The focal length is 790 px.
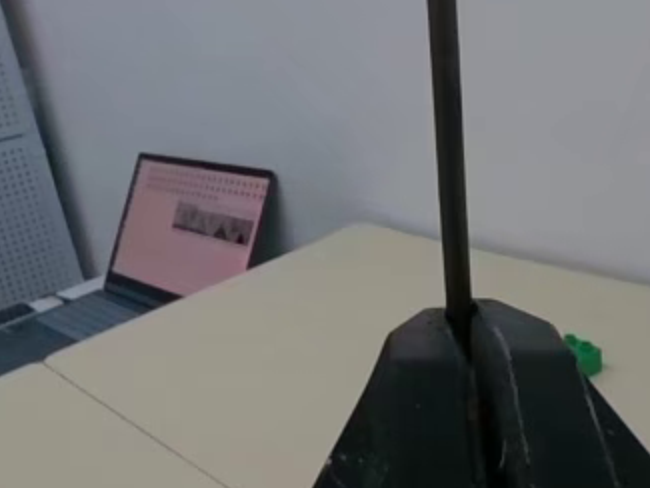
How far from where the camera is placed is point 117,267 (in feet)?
4.50

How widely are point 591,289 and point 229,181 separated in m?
0.62

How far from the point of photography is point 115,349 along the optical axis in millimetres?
750

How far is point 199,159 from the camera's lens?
1.24 metres

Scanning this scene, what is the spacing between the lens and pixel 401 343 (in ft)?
0.28

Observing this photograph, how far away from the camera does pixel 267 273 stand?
85.7 cm

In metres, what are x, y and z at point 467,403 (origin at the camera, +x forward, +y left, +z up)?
(0.074, -0.014, -0.015)

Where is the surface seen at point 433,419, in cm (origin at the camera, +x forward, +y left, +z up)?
(7.0, -1.0, -1.6)

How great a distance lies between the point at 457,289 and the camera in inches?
3.77

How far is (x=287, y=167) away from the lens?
107.2 centimetres

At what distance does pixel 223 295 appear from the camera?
820 millimetres

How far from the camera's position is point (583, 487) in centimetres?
6.3

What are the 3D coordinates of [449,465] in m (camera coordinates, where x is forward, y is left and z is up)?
(0.065, -0.011, -0.019)
